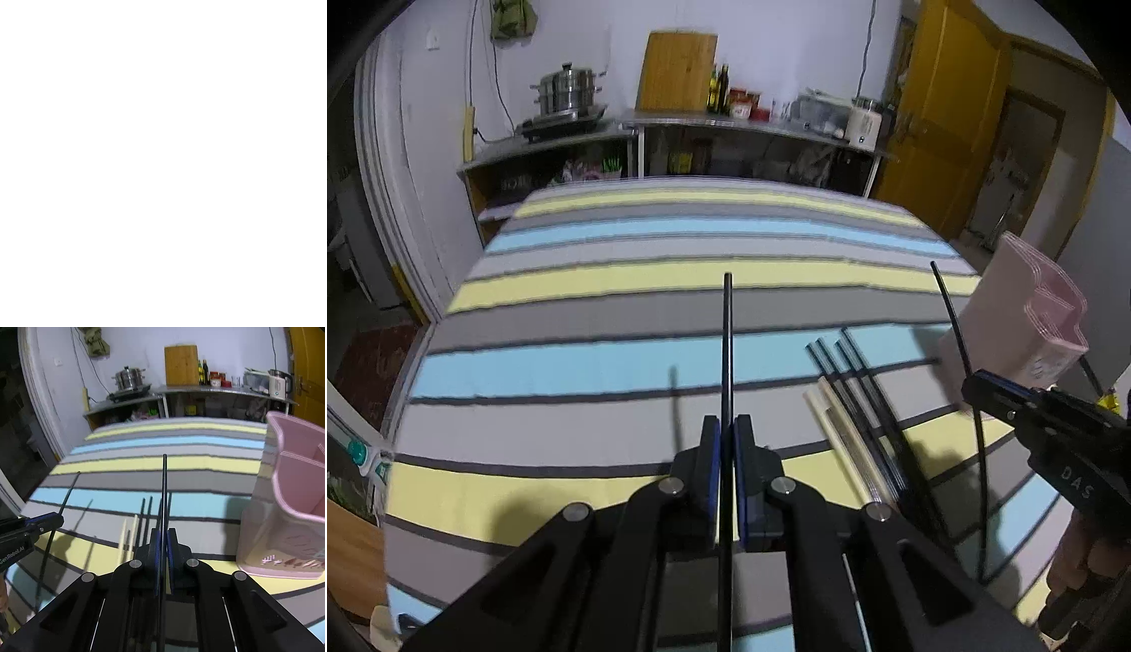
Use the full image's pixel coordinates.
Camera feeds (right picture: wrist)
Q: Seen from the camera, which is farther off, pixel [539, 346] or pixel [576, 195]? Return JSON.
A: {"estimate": "pixel [576, 195]"}
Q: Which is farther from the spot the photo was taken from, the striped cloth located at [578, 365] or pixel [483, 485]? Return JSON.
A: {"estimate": "striped cloth located at [578, 365]"}
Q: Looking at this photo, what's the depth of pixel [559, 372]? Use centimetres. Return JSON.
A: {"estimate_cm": 19.8}
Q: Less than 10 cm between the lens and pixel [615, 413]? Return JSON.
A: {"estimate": false}
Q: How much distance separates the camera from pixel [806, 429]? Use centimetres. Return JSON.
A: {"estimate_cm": 19.4}
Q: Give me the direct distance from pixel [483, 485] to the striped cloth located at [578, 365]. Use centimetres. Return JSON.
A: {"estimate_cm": 11.1}
